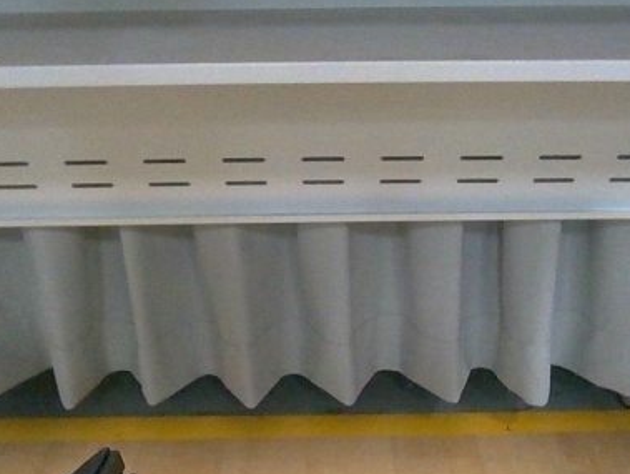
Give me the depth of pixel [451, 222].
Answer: 836 mm
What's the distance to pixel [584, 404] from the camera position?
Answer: 959 mm
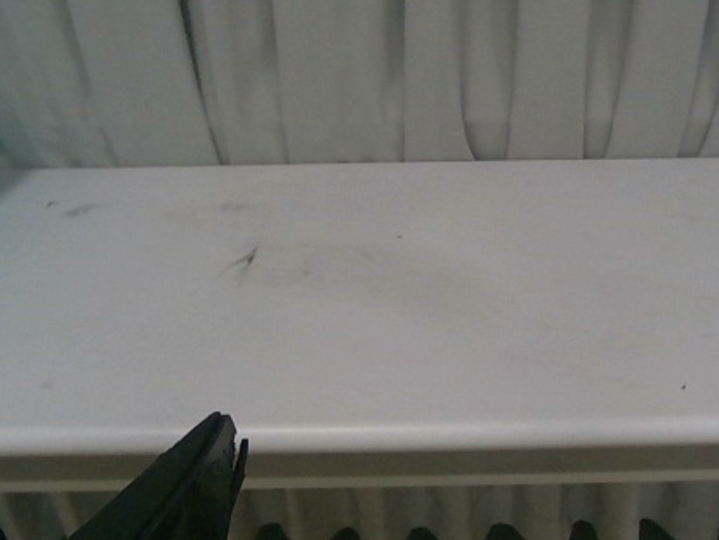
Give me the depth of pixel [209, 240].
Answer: 679 mm
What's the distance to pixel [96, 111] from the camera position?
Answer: 769 mm
